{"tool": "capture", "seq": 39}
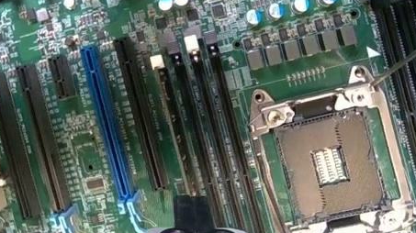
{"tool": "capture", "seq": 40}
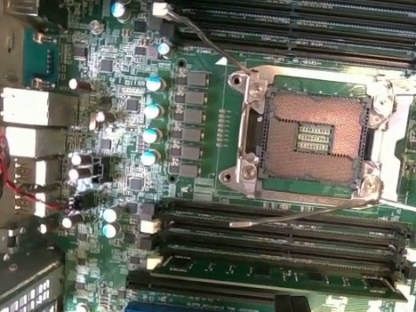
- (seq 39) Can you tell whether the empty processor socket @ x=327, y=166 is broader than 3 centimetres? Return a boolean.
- true
